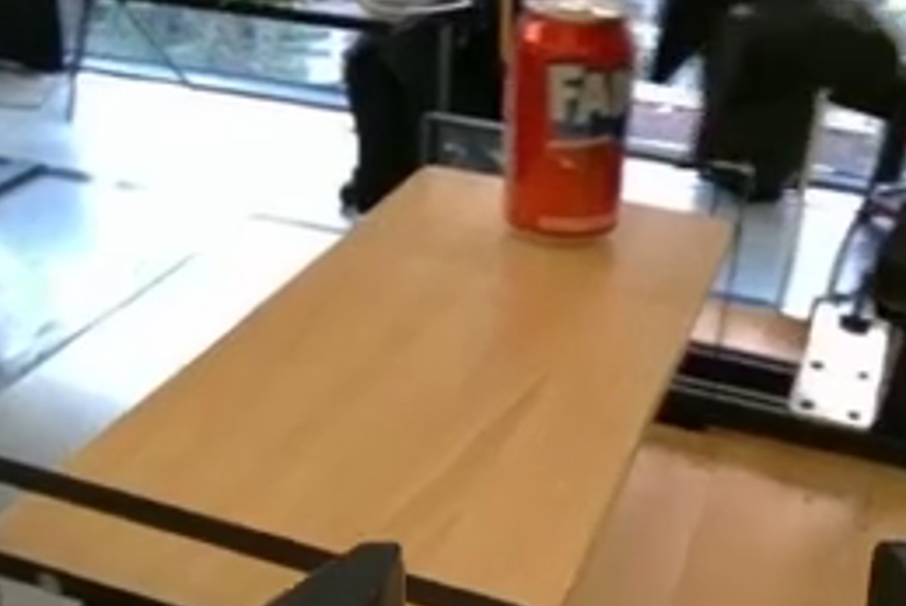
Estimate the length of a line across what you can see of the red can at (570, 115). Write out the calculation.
Actual size ≈ 6.3 cm
Edges: (505, 115), (627, 115)
Size in pixels = 627 - 505 = 122 px
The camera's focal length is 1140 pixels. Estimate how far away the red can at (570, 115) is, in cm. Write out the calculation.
Distance from the camera = focal length × actual size / size in pixels = 1140 × 6.3 / 122 = 58.9 cm
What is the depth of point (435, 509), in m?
0.411
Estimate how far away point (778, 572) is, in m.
0.622
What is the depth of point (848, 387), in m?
0.754
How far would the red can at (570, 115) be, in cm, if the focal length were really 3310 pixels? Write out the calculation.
Distance from the camera = focal length × actual size / size in pixels = 3310 × 6.3 / 122 = 170.9 cm
